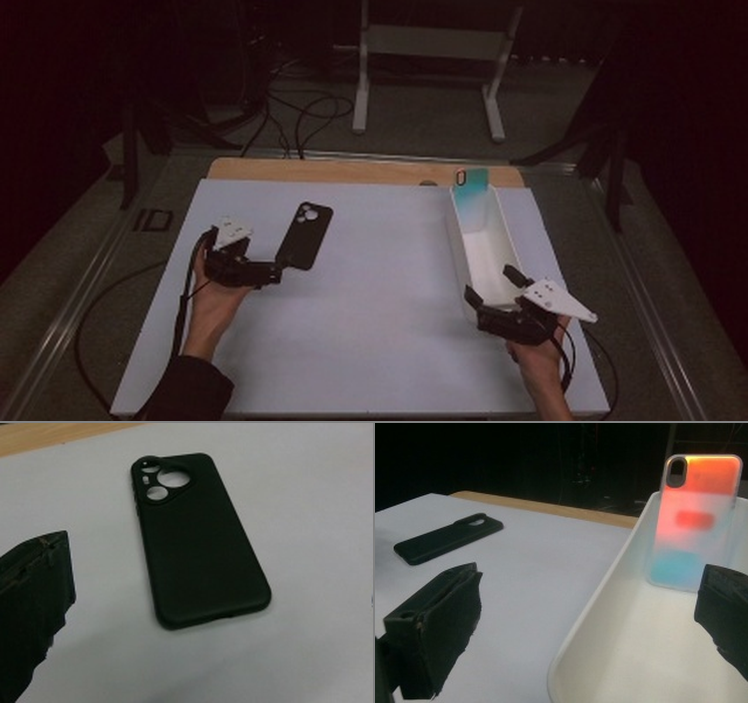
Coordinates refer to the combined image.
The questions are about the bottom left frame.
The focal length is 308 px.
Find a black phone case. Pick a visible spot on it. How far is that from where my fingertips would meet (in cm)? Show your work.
Where the fingertips would meet: at (221, 554), depth ≈ 11.4 cm
Black phone case: at (199, 545), depth ≈ 22.5 cm
Ahead = object depth - fingertip depth = 22.5 - 11.4 = 11.1 cm
Right of the fingertips ≈ -0.6 cm
Down from the fingertips ≈ 0.1 cm
Total distance = sqrt(ahead^2 + right^2 + down^2) = sqrt(11.1^2 + (-0.6)^2 + 0.1^2) = 11.1 cm
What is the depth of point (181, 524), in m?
0.236
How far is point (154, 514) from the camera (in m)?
0.242
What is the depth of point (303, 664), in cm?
18.4
